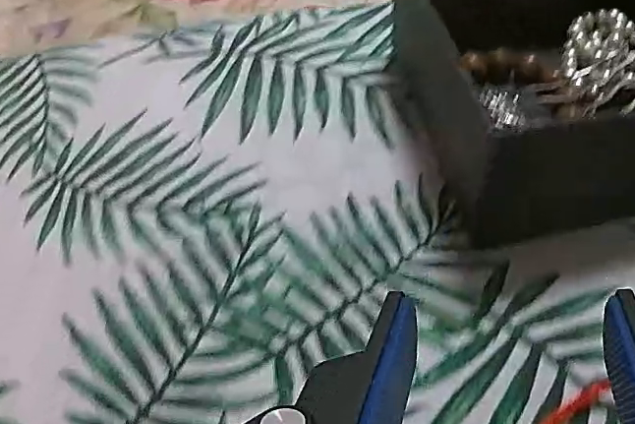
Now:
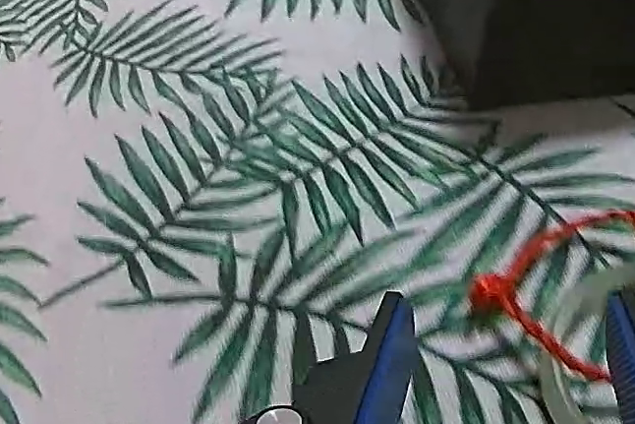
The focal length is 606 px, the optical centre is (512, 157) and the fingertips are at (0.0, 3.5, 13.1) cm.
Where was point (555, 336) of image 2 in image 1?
out of view
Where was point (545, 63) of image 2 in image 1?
[554, 198]
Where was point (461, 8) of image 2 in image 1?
[458, 135]
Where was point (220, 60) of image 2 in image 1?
[198, 193]
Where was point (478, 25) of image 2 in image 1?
[477, 163]
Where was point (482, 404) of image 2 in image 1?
out of view
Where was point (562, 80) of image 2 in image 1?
[574, 211]
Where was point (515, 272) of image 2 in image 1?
out of view
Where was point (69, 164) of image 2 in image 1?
[46, 322]
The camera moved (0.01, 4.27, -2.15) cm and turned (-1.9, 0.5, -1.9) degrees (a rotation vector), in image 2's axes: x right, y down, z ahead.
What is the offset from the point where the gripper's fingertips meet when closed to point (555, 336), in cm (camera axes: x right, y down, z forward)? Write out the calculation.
In image 1: out of view, so can't triangulate
Depth by eye ≈ 17.0 cm
Right of the camera ≈ 1.2 cm
Down from the camera ≈ 5.2 cm
Offset = (right, down, depth) - fingertips = (1.2, 5.2, 17.0) - (0.0, 3.5, 13.1) = (1.2, 1.7, 3.9) cm
Between the fingers? no
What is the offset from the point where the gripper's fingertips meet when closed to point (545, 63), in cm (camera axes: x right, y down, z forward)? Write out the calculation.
In image 1: (554, 198)
Lens distortion: small
With the camera's turn undone = (554, 198) rotated by (1.9, -0.5, 1.9) degrees = (548, 179)
Shift in y = 179 - 63 = 116 px
Pixels from centre = 179 - 157 = 22 px
Depth = (focal length × move down - pixels from centre × move ahead) / shift = (606 × 4.27 - 22 × (-2.15)) / 116 = (2587.62 - (-47.3)) / 116 = 2634.92 / 116 = 22.7 cm
Right of the camera = (x - centre x) × depth / focal length = (545 - 512) × 22.7 / 606 = 1.2 cm
Down from the camera = (y - centre y) × depth / focal length = (63 - 157) × 22.7 / 606 = -3.5 cm
Offset = (right, down, depth) - fingertips = (1.2, -3.5, 22.7) - (0.0, 3.5, 13.1) = (1.2, -7.0, 9.6) cm
Between the fingers? no
